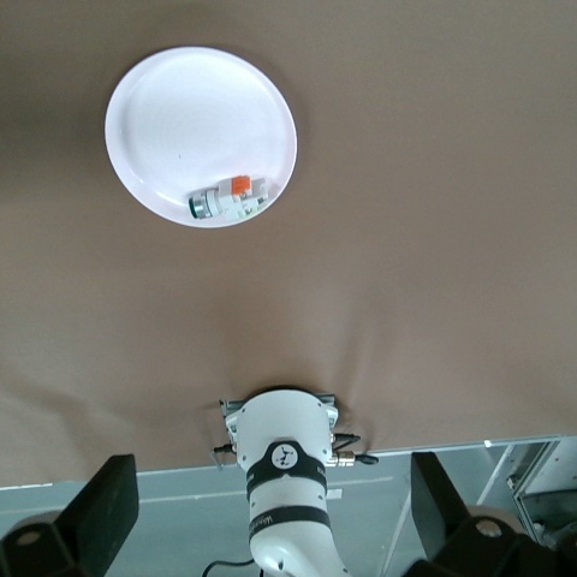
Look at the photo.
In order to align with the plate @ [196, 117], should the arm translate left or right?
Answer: I'd say left.
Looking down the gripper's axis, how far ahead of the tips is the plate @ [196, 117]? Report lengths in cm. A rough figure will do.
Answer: It's 31 cm.
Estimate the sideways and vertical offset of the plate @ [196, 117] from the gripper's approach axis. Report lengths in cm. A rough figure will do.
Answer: Shift 9 cm to the left and 19 cm up.
